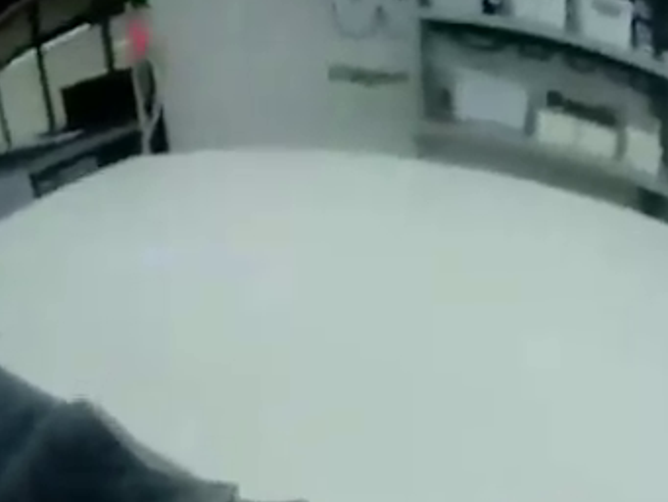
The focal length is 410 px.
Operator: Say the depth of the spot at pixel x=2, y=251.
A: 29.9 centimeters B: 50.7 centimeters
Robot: B
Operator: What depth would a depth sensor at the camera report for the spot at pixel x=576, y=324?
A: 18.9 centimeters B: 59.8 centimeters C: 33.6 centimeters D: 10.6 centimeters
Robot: C
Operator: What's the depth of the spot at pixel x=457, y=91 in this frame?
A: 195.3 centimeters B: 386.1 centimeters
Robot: A
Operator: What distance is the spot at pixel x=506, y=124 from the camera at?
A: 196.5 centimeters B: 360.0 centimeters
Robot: A
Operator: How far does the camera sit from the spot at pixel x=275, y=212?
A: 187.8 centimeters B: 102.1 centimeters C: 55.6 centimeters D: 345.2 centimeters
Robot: C
